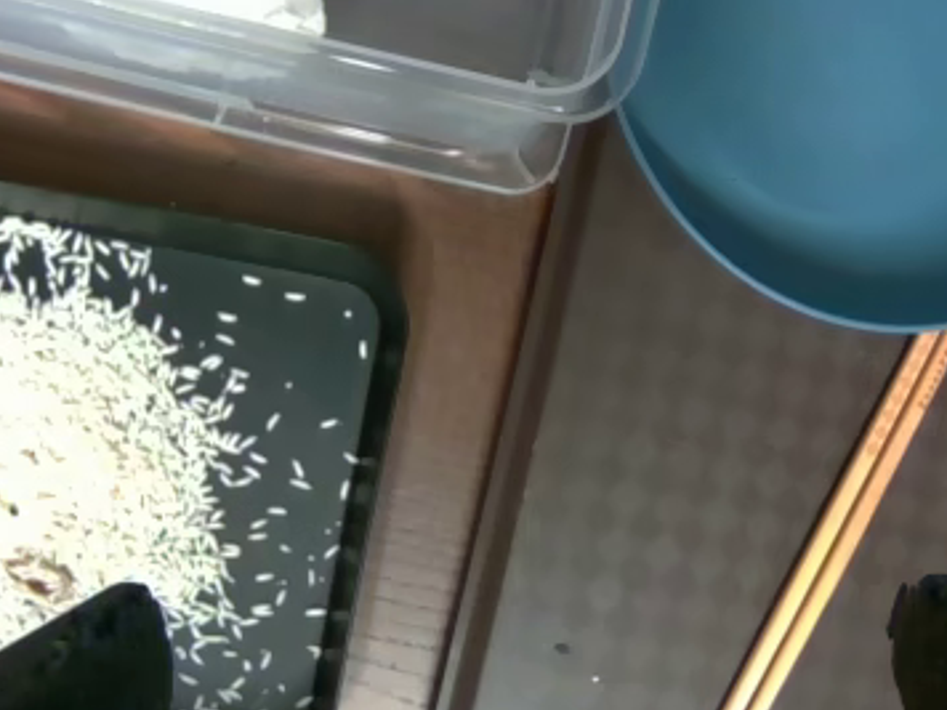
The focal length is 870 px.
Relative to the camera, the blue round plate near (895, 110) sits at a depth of 33.5 centimeters.
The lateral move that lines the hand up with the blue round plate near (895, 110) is 14.4 centimeters to the right.
